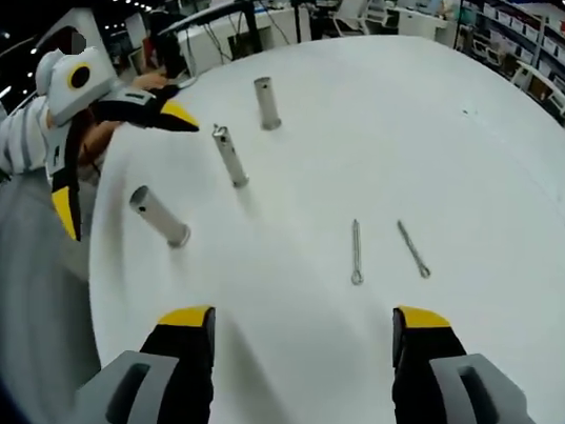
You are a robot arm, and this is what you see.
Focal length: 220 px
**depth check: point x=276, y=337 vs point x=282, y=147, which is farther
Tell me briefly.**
The farther one is point x=282, y=147.

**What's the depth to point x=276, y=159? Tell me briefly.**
Roughly 9.0 in.

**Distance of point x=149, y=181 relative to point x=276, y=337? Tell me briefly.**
Roughly 9.2 in.

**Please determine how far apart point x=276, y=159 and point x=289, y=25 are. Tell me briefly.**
Looks like 77.3 in.

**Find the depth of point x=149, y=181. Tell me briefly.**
It's roughly 9.7 in from the lens.

